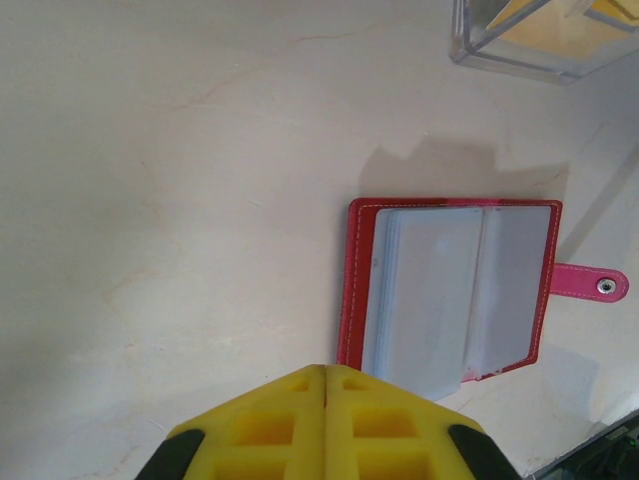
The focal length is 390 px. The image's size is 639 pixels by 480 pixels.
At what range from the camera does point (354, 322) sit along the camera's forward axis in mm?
159

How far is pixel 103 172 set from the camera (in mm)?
107

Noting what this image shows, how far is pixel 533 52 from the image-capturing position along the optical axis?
204 mm

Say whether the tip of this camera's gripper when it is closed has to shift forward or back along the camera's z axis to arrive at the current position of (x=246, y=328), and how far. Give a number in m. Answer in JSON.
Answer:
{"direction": "forward", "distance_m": 0.047}

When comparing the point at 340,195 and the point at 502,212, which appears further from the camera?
the point at 502,212

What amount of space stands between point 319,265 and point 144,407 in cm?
7.7

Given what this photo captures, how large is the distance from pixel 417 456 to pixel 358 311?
3.95 inches

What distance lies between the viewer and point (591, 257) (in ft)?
0.948

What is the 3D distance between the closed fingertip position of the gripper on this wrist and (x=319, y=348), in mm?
68

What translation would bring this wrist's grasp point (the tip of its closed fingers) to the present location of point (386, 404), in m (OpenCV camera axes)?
(0.011, -0.005, -0.022)

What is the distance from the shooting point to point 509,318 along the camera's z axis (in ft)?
0.737

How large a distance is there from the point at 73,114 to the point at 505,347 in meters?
0.234

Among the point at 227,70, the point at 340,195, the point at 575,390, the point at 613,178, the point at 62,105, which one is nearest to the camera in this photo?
the point at 62,105

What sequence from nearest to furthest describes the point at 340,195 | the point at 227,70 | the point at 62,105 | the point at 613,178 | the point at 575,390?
1. the point at 62,105
2. the point at 227,70
3. the point at 340,195
4. the point at 613,178
5. the point at 575,390

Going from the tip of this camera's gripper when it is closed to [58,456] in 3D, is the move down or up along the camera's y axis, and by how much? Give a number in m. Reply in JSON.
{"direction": "down", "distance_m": 0.029}

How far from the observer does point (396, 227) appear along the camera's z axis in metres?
0.158

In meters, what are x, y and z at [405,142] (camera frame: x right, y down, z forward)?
(0.036, -0.041, 0.166)

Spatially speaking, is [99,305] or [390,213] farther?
[390,213]

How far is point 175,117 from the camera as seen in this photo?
0.114 m

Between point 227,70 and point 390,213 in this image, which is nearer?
point 227,70

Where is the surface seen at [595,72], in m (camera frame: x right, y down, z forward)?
(0.172, -0.104, 0.243)

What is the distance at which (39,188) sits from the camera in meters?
0.100

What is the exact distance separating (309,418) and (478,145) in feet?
0.552

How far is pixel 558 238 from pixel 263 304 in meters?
0.212

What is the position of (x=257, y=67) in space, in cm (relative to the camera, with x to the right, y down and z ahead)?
(-2.0, -5.5, 12.5)

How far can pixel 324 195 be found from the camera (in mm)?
149
